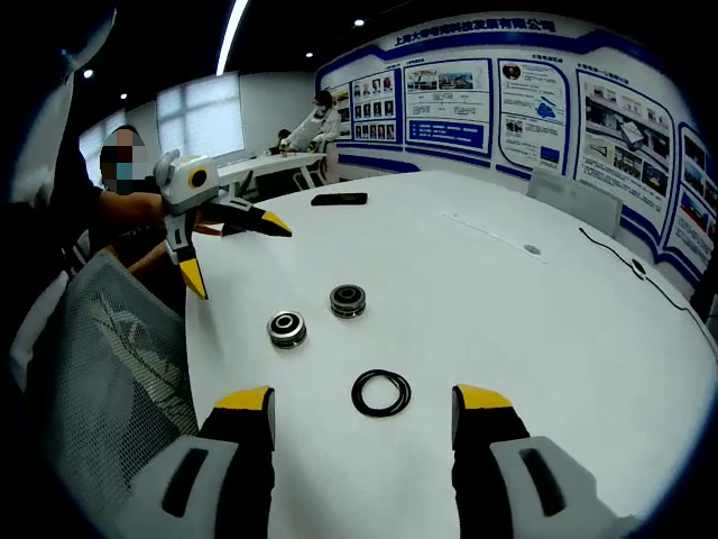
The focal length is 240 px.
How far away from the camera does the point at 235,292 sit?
310mm

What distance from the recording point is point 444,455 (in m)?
0.14

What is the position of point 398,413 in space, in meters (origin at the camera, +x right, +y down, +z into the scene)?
(0.029, 0.112, 0.173)

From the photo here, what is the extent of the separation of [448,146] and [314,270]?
237.6cm

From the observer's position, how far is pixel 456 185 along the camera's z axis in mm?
829

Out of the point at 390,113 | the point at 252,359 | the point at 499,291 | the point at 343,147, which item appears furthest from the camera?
the point at 343,147

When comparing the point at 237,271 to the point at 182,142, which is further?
the point at 182,142

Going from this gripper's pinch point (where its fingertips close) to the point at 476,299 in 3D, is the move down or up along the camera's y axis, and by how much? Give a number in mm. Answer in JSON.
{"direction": "up", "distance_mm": 34}

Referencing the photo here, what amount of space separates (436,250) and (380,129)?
2923 millimetres

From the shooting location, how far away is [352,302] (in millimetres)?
264

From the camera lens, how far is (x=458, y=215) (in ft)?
1.79

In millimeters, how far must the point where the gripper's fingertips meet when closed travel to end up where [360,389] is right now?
75

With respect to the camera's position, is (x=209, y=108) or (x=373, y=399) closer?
(x=373, y=399)

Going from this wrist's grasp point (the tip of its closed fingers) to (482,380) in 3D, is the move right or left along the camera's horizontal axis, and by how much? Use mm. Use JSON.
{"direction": "right", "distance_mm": 110}

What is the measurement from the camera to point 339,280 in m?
0.33

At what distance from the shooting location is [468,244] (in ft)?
1.38

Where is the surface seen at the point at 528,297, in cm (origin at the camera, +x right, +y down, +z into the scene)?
(24.2, 2.7, 28.6)

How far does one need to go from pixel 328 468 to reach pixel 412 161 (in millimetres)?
2890

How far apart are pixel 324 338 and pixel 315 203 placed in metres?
0.47

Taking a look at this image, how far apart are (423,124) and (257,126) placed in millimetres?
2806

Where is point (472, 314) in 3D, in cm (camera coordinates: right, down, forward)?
(13.3, 4.5, 26.5)

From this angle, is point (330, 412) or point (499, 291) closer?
point (330, 412)

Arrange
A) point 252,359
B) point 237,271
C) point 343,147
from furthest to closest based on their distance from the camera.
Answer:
point 343,147 > point 237,271 > point 252,359

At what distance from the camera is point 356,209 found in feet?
1.91

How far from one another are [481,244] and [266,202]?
2.075 feet

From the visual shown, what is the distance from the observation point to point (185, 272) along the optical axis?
19.0 cm

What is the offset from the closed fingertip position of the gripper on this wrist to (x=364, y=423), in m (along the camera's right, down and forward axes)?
(-0.004, 0.055, 0.040)
